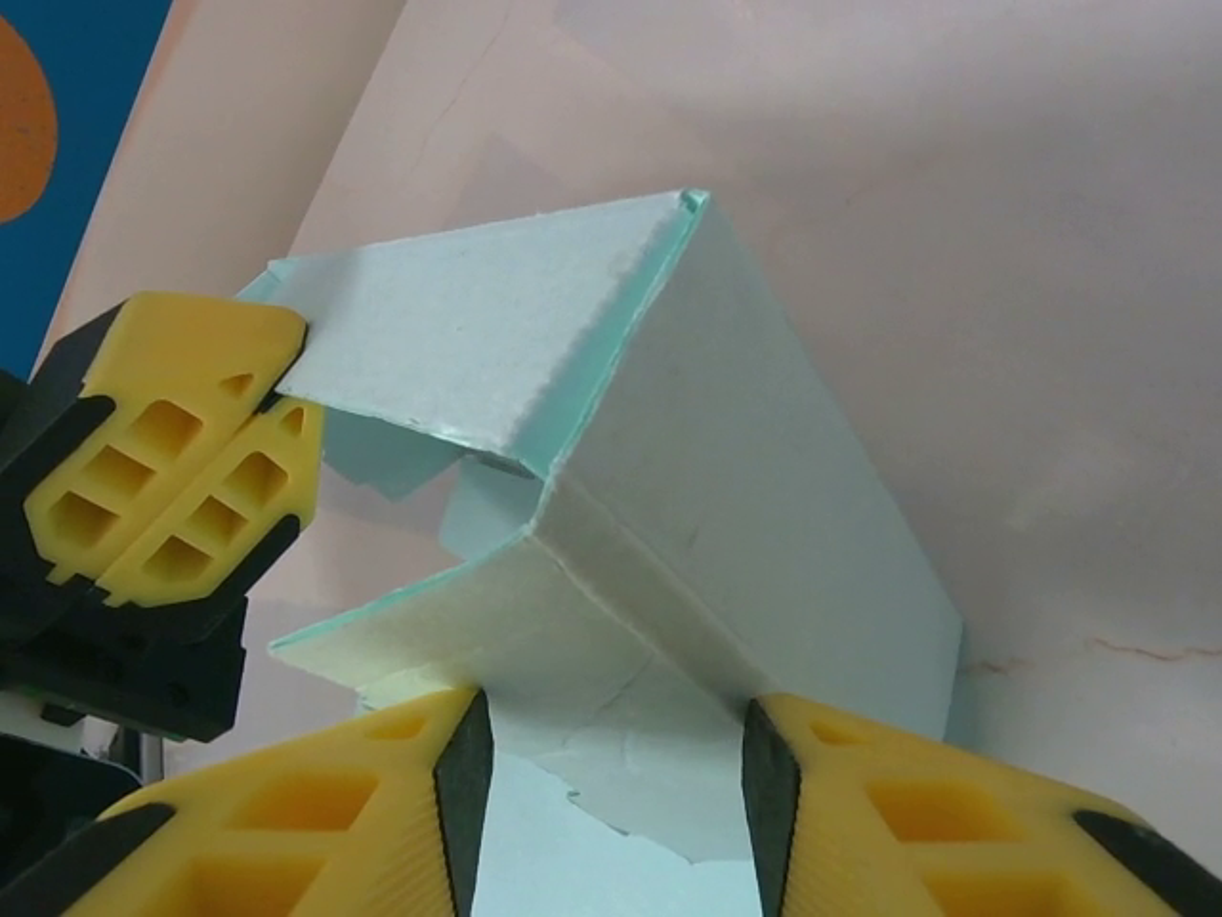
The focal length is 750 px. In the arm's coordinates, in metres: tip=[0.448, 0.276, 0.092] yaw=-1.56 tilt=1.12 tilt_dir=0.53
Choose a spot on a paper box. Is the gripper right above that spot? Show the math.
Paper box: pixel (684, 543)
Going straight down, the gripper lands at: (618, 727)
Error right in the picture ≈ 0.019 m
Error up in the picture ≈ 0.018 m
Picture right, in the arm's axes = (cos(yaw), sin(yaw)) = (cos(-1.56), sin(-1.56)) = (0.011, -1.000)
Picture up, in the arm's axes = (-sin(yaw), cos(yaw)) = (1.000, 0.011)
Move = error right × picture right + error up × picture up = 0.019 × (0.011, -1.000) + 0.018 × (1.000, 0.011) = (0.018, -0.019) m
Goal = tip + move = (0.448, 0.276) + (0.018, -0.019) = (0.466, 0.257) m
Distance to move = √(0.018² + (-0.019)²) = 0.026 m
Lined up (within 0.02 m)? 0.026 ≥ 0.02, so no
